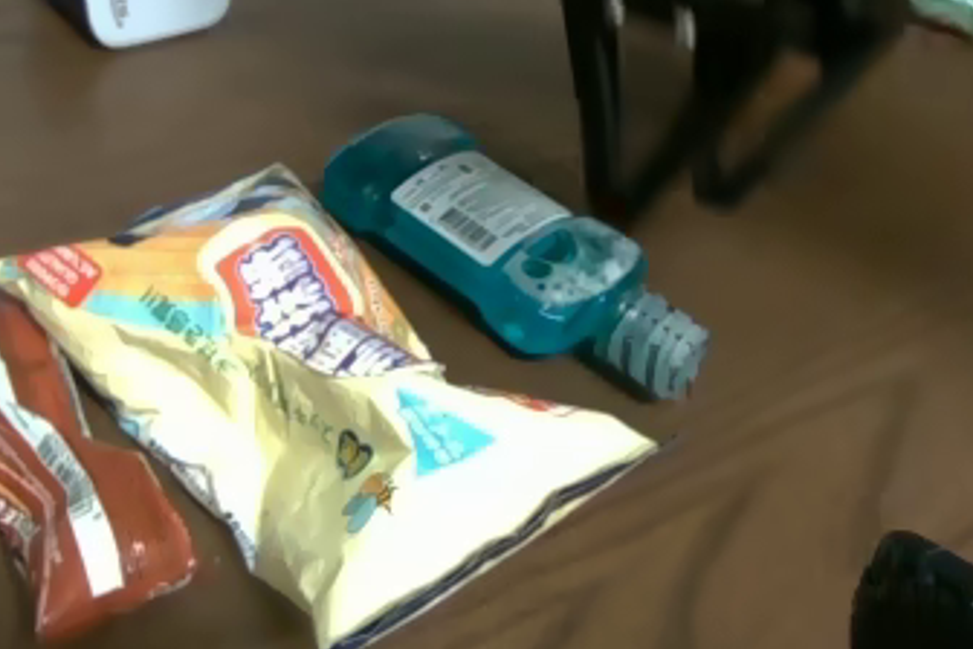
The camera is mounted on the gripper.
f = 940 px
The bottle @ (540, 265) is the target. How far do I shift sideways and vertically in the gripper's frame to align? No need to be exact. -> right 5 cm; down 9 cm
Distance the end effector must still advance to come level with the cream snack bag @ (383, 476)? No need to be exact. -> 12 cm
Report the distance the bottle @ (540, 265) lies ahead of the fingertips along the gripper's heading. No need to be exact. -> 26 cm
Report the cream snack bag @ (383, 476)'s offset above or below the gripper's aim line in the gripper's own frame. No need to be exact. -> down 9 cm
